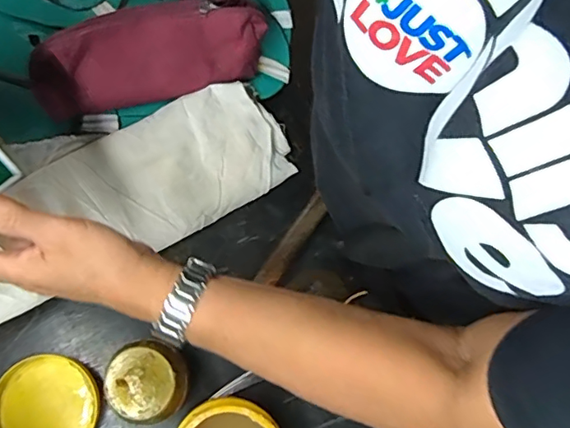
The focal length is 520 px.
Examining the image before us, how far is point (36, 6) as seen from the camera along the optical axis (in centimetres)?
52.5

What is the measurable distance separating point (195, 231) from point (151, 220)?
0.047 meters

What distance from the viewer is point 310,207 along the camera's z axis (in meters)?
0.517

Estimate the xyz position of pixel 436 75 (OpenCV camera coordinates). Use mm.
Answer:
(73, -68, 274)

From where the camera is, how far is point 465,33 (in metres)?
0.249

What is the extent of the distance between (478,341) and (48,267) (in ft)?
0.840

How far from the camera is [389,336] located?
1.033 feet

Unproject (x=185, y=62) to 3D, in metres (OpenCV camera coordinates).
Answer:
(-0.096, -0.145, 0.492)

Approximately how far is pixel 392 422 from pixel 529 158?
0.172 m

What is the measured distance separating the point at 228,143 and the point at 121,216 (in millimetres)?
126

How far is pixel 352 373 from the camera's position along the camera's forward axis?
0.304 meters

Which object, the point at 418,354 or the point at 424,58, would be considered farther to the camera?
the point at 418,354

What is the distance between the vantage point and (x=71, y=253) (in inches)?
11.20

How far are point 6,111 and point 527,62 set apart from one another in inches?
17.10

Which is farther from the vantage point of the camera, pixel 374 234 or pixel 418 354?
pixel 374 234

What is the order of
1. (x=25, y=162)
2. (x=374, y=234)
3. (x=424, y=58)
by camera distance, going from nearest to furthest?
(x=424, y=58)
(x=374, y=234)
(x=25, y=162)

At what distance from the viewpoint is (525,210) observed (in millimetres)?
214

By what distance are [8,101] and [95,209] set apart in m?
0.133

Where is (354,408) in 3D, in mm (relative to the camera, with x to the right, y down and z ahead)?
(40, 114, 309)

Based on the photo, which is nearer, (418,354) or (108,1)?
(418,354)

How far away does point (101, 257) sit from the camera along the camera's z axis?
11.42 inches

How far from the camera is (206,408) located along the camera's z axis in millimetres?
391

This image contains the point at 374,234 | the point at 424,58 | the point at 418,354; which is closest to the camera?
the point at 424,58
